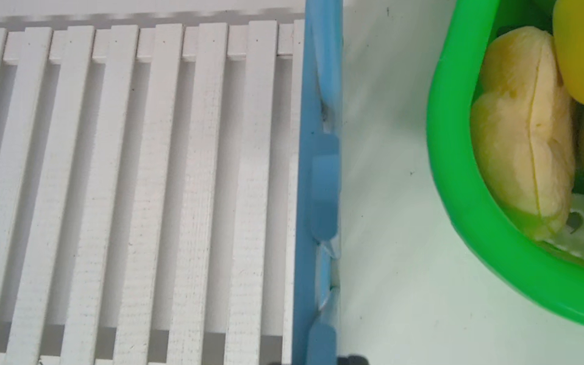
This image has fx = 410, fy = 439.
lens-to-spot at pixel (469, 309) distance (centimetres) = 24.2
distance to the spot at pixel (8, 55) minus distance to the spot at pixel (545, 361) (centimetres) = 4.5
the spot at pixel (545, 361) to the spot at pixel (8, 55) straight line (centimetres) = 38.7
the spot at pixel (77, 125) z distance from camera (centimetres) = 26.7
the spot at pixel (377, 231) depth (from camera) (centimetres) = 24.8
